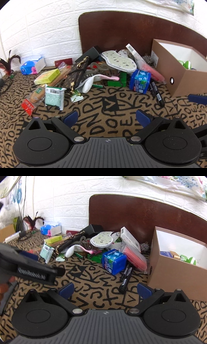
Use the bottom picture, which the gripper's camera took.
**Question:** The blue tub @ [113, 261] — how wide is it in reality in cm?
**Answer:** 8.2 centimeters

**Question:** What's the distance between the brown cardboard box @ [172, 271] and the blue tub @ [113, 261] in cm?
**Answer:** 15.4 centimeters

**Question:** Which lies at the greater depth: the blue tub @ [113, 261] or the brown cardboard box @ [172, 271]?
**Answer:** the blue tub

